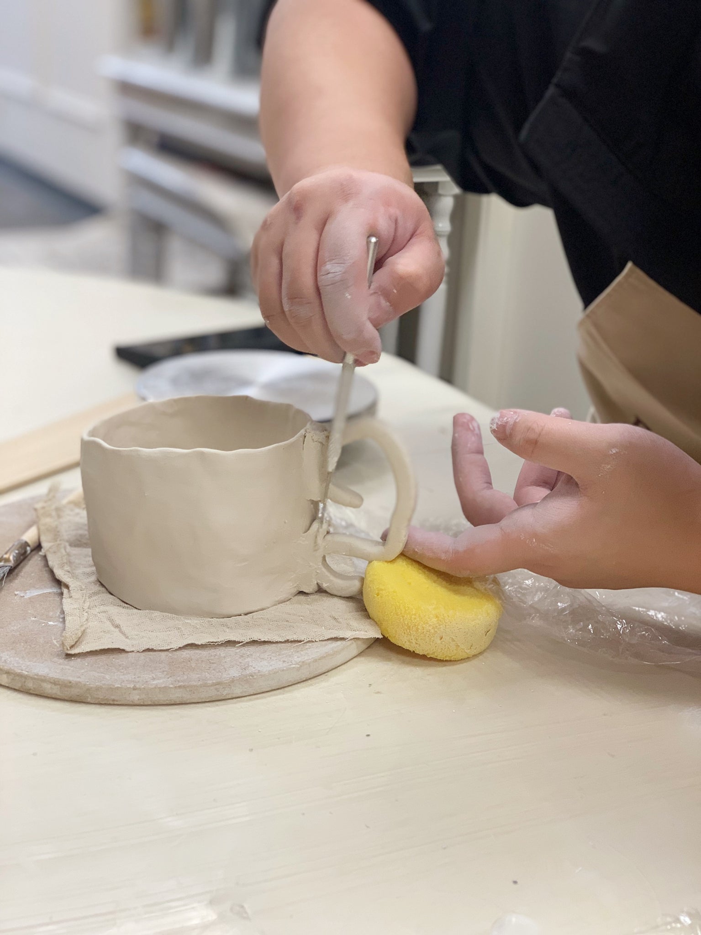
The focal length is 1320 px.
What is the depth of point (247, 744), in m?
0.550
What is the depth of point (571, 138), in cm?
67.4
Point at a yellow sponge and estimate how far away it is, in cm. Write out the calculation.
Location: (430, 610)
Edge pixels: (365, 582), (493, 635)
Apparent size = √((493 − 365)² + (635 − 582)²) = 139 px
True size ≈ 6.3 cm
Depth = focal length × true size ÷ apparent size = 1320 × 6.3 ÷ 139 = 59.8 cm
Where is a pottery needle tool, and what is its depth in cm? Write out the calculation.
Location: (343, 399)
Edge pixels: (318, 531), (374, 237)
Apparent size = √((374 − 318)² + (531 − 237)²) = 299 px
True size ≈ 13.7 cm
Depth = focal length × true size ÷ apparent size = 1320 × 13.7 ÷ 299 = 60.5 cm
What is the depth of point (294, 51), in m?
0.736
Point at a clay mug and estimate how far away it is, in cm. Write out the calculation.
Location: (224, 506)
Edge pixels: (86, 503), (411, 509)
Apparent size = √((411 − 86)² + (509 − 503)²) = 325 px
True size ≈ 14.8 cm
Depth = focal length × true size ÷ apparent size = 1320 × 14.8 ÷ 325 = 60.1 cm
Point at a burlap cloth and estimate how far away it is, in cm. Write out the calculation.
Location: (171, 630)
Edge pixels: (56, 577), (376, 636)
Apparent size = √((376 − 56)² + (636 − 577)²) = 325 px
True size ≈ 14.8 cm
Depth = focal length × true size ÷ apparent size = 1320 × 14.8 ÷ 325 = 60.1 cm
